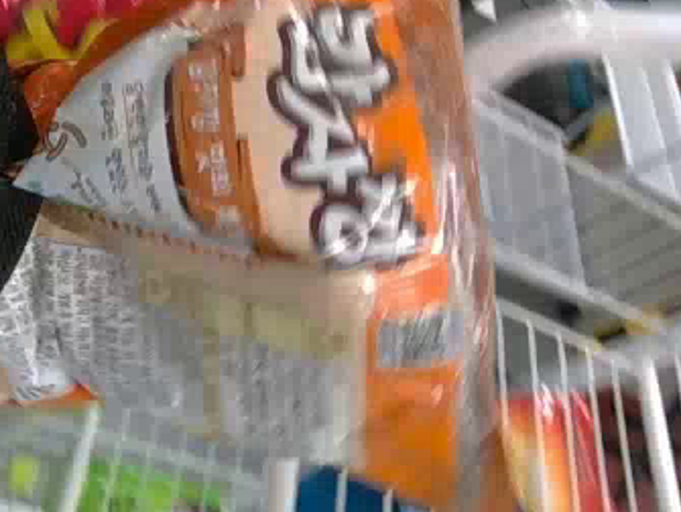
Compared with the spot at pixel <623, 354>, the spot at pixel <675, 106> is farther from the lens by 52.0 in.
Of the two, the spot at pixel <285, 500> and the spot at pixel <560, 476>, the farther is the spot at pixel <560, 476>.
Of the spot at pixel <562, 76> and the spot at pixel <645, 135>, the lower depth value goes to the spot at pixel <645, 135>.
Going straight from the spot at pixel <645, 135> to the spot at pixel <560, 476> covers 54.5 in.
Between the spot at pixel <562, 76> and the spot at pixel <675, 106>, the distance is 28.3 in.
